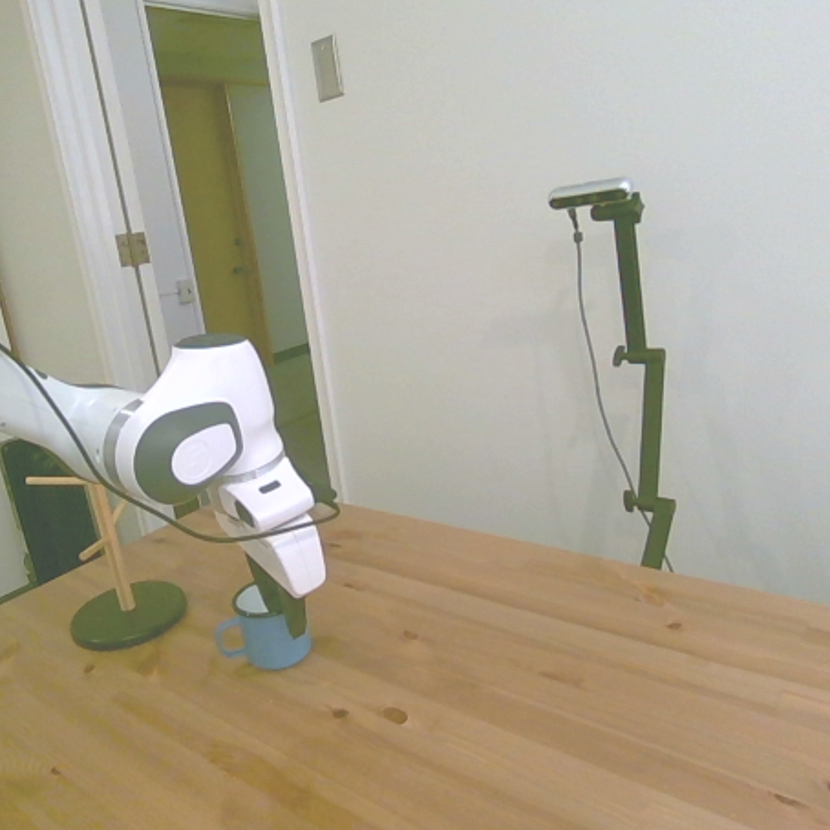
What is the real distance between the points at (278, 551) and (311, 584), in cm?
5.2
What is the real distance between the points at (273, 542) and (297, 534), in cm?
2.4
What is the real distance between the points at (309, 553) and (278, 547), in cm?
3.3
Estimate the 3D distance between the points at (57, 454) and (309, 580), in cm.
26.7
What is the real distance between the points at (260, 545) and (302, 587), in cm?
7.2
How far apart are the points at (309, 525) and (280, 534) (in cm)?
3.0
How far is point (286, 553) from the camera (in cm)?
68.7
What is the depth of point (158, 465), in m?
0.612
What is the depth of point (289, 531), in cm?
69.3
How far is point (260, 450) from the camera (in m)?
0.709
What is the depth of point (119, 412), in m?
0.648
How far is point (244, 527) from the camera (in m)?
0.774
